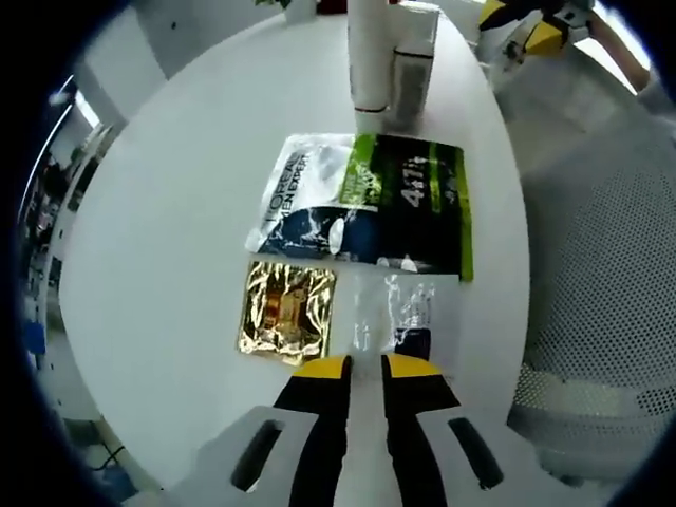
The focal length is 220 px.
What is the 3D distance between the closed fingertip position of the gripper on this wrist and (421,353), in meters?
0.040

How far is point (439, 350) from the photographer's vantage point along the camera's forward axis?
0.122 metres

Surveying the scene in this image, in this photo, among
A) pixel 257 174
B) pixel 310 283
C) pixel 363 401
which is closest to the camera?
pixel 363 401

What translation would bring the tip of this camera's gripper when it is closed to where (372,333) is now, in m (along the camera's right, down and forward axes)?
(0.010, -0.008, 0.003)

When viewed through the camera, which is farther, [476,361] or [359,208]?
[359,208]

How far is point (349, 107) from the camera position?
0.192 m

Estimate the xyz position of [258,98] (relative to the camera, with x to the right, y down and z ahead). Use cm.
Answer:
(-13.3, -21.3, 21.5)

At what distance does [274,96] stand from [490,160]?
260 millimetres

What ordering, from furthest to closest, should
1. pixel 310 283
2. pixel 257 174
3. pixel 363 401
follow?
pixel 257 174 > pixel 310 283 > pixel 363 401

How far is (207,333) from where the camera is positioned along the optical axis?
0.130m

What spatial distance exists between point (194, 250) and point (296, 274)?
0.326 feet

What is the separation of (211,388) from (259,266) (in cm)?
10.0

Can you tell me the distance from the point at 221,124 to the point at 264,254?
21.0 cm

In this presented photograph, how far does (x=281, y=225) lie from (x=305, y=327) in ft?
0.237

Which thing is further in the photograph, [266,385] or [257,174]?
[257,174]

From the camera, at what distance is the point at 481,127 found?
18.0 cm

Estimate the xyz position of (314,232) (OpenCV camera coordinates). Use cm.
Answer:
(-3.0, -1.8, 14.6)

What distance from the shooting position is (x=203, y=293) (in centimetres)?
13.9

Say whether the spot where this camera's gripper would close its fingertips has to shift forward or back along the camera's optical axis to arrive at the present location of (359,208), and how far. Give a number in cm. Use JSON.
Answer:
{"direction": "forward", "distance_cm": 2.5}

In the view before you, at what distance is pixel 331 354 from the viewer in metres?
0.124

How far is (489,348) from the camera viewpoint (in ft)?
0.392

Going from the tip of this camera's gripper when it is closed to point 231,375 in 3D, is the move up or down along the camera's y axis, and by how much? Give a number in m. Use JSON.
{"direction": "down", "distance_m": 0.028}

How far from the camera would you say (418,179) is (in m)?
0.155

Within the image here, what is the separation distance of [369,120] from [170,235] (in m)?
0.209

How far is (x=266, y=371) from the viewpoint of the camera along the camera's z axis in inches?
4.79

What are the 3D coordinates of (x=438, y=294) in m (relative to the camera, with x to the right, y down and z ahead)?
(0.049, 0.021, 0.132)

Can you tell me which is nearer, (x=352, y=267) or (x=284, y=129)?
(x=352, y=267)
